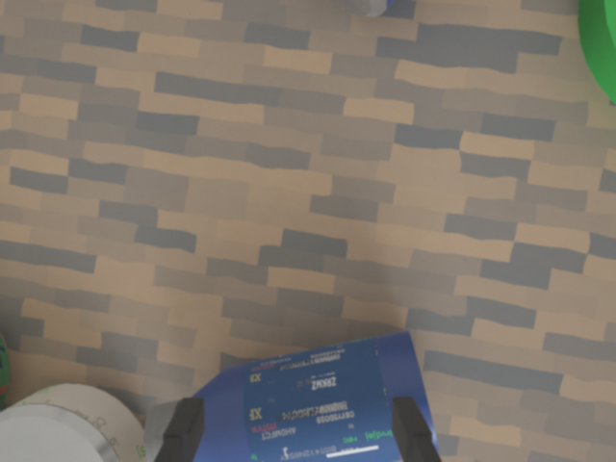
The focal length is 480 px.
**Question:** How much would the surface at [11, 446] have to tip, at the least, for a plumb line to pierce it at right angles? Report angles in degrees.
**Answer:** 0°.

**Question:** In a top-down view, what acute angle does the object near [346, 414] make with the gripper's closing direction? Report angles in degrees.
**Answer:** 14°.

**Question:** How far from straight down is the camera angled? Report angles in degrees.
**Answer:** 7°.

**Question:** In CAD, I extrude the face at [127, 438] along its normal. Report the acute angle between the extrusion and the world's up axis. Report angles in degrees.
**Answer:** 90°.

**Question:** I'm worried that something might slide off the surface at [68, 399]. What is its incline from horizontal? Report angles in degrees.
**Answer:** 90°.

